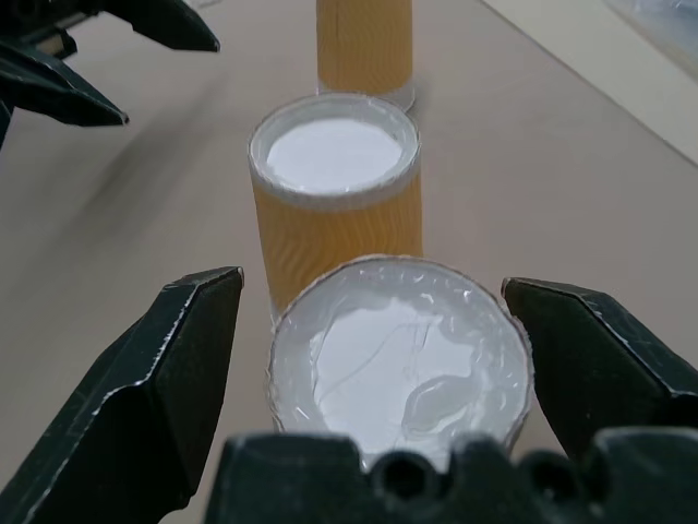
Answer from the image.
What's the depth of the point at (x=530, y=51) in this frame, in m?

0.346 m

Tell me the distance from the viewpoint to the point at (x=276, y=295). Give it in m.

0.160 m

Let me know the depth of the point at (x=592, y=372). Give it in m.

0.071 m

How far from the camera would you say the point at (x=87, y=187) is, in m?

0.263 m

